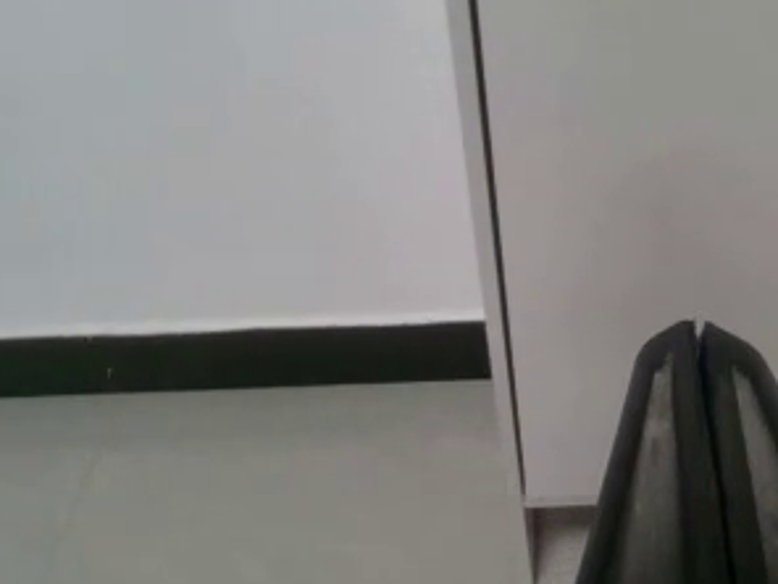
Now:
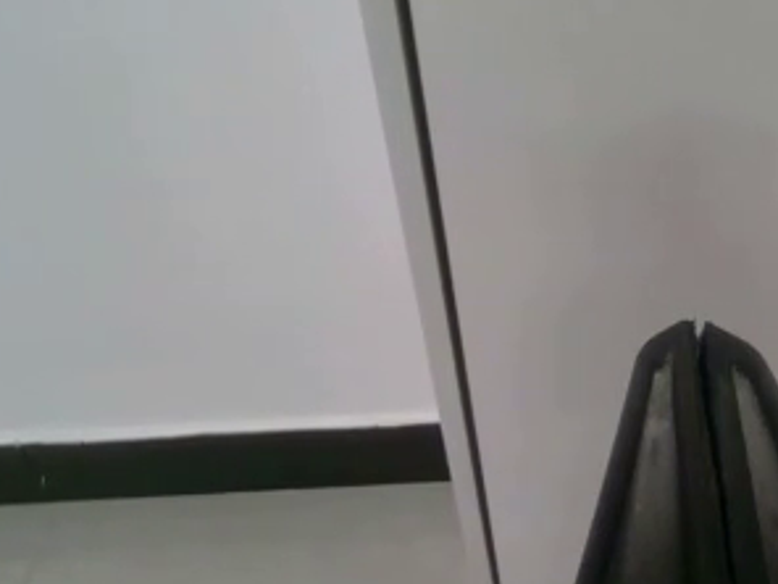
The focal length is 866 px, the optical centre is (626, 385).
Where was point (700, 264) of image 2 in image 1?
[677, 85]
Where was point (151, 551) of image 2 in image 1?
[206, 433]
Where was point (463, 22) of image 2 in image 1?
out of view
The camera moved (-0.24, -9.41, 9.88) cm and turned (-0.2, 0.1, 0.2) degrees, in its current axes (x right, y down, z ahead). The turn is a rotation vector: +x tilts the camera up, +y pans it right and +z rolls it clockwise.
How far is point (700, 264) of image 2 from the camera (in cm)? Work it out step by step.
Same point in image 1: (677, 85)
Lens distortion: small
With the camera's turn undone = (677, 85) rotated by (0.2, -0.1, -0.2) degrees = (674, 81)
Shift in y = 81 − 264 = -183 px
Pixels from centre = 81 − 385 = -304 px
Depth = (focal length × move down − pixels from centre × move ahead) / shift = (866 × (-9.41) − (-304) × 9.88) / (-183) = (-8149.06 − (-3003.52)) / (-183) = -5145.54 / (-183) = 28.1 cm
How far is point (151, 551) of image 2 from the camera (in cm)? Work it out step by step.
Same point in image 1: (206, 433)
Lens distortion: small
With the camera's turn undone = (206, 433) rotated by (0.2, -0.1, -0.2) degrees = (204, 431)
Shift in y = 431 − 551 = -120 px
Pixels from centre = 431 − 385 = 46 px
Depth = (focal length × move down − pixels from centre × move ahead) / shift = (866 × (-9.41) − 46 × 9.88) / (-120) = (-8149.06 − 454.48) / (-120) = -8603.54 / (-120) = 71.7 cm
